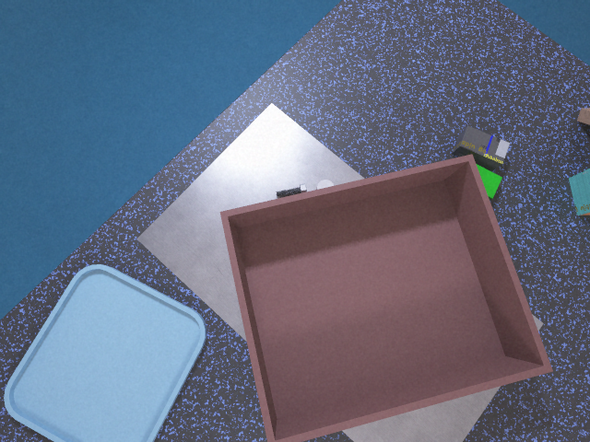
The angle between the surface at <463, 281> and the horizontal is 0°.
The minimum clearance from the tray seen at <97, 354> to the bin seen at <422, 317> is 5 cm.
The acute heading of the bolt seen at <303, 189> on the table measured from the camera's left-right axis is 11°.
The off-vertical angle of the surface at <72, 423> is 90°.
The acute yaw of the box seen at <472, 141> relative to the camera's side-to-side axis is 25°.
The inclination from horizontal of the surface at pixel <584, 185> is 90°.
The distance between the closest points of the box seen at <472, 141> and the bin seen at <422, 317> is 3 cm.
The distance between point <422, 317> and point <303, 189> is 22 cm.
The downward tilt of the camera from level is 77°.
